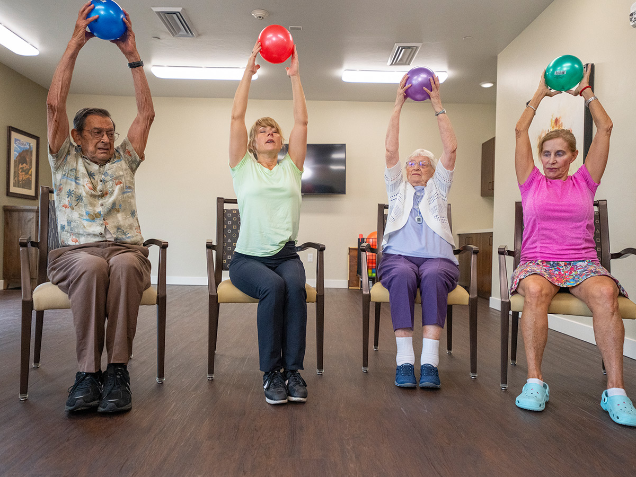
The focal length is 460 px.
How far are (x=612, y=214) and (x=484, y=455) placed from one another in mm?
2204

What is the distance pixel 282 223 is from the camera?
2019 mm

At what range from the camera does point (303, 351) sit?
1847 millimetres

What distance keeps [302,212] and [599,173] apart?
460 centimetres

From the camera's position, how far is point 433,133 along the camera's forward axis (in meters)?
6.53

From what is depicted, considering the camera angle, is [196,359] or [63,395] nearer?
[63,395]

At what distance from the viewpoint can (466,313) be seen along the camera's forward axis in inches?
170

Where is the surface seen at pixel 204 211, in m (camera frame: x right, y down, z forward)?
(-1.62, -0.38, 6.50)

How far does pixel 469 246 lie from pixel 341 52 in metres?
3.27

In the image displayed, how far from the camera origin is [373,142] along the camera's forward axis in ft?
21.4

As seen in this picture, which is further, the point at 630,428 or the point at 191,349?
the point at 191,349

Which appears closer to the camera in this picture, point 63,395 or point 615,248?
point 63,395

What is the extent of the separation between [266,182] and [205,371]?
95 centimetres

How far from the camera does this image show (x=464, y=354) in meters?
2.65

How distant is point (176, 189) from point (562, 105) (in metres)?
4.90

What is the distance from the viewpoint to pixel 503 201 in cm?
450

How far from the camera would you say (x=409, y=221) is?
2241 millimetres

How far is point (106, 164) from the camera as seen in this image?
195cm

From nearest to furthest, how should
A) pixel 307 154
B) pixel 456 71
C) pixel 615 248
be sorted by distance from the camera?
pixel 615 248
pixel 456 71
pixel 307 154

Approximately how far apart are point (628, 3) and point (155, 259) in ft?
19.6

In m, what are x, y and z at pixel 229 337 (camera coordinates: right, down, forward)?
(-0.58, 0.65, 2.99)

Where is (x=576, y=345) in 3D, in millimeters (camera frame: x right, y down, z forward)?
(1662, 686, 2965)

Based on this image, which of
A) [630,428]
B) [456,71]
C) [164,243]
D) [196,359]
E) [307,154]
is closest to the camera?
[630,428]
